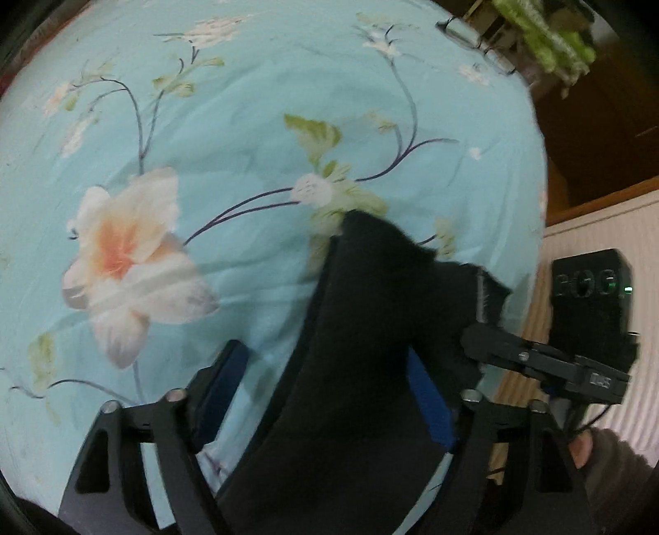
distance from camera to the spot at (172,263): 0.11 m.
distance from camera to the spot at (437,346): 0.12 m.
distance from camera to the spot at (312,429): 0.10 m.
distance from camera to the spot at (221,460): 0.10 m.
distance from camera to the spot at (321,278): 0.12 m.
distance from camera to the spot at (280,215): 0.12 m.
